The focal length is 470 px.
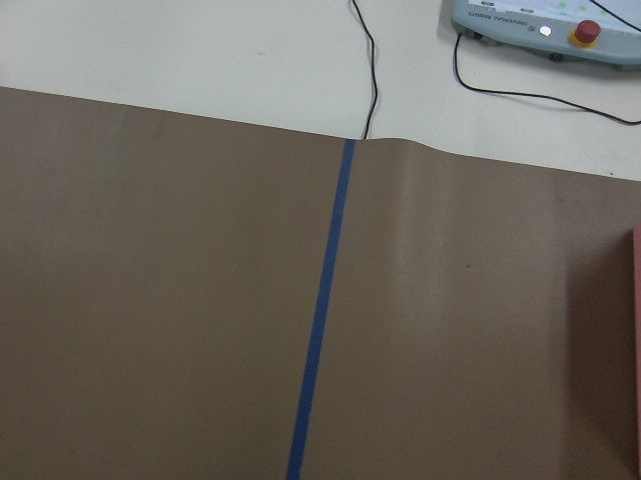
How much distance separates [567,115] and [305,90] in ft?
1.134

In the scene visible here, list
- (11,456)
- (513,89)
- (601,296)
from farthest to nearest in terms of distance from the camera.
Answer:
(513,89), (601,296), (11,456)

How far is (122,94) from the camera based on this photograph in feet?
2.050

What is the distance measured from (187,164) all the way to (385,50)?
0.359 m

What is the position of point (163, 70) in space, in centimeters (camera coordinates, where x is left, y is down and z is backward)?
(21.7, -23.8, -64.3)

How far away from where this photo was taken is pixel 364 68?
643mm

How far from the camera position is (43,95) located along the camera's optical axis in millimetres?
484

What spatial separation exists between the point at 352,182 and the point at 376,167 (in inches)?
1.13

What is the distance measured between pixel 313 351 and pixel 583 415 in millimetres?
212

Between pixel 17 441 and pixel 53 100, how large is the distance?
1.081 ft

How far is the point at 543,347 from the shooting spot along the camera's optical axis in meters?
0.377

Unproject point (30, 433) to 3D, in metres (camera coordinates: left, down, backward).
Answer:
(0.220, 0.145, -0.351)

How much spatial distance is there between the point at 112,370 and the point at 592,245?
421 millimetres

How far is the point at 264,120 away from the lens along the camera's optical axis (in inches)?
23.94

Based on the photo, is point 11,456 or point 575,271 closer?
point 11,456

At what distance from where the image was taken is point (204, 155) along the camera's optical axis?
0.455 metres

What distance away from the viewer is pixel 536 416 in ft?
1.166

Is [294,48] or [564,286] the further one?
[294,48]

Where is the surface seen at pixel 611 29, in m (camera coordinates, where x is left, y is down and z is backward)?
(-0.394, -0.290, -0.627)

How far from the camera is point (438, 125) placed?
0.603 meters

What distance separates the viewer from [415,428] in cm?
35.3

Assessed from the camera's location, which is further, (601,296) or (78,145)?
(78,145)

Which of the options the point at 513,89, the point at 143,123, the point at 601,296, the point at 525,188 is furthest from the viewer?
the point at 513,89
